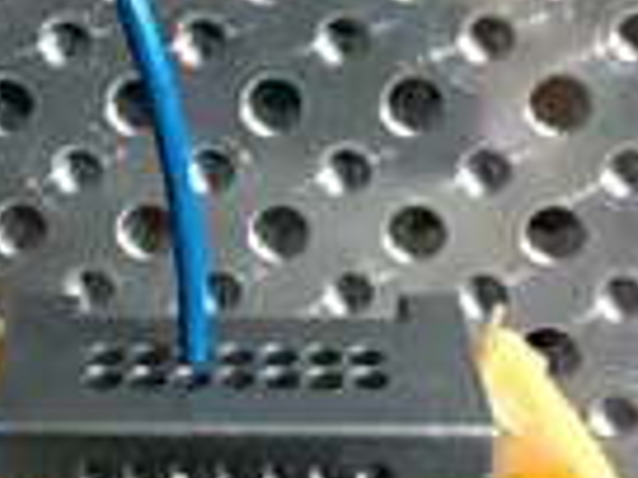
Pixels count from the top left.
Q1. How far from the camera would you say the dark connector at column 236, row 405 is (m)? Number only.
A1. 0.117

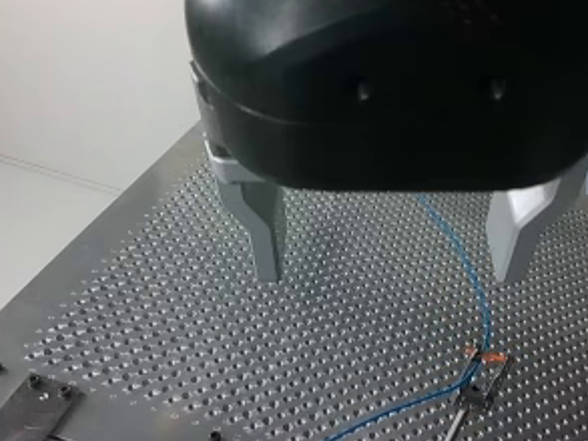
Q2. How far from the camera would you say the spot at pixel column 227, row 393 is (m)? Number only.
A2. 0.589

